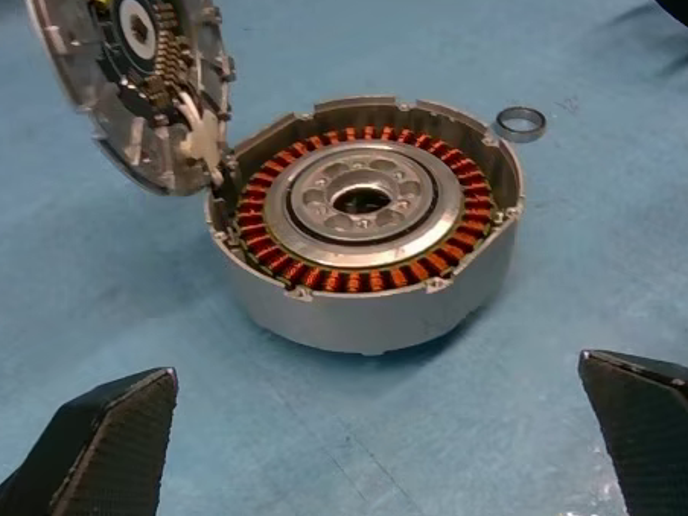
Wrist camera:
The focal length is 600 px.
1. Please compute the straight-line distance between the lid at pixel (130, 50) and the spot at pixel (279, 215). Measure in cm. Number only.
6.5
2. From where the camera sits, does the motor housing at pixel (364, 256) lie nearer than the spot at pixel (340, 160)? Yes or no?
yes
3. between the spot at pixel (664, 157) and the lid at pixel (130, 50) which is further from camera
spot at pixel (664, 157)
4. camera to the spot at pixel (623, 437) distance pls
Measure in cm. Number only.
9.3
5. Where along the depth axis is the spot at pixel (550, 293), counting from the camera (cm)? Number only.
20.0
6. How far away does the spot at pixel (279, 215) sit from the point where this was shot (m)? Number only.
0.196
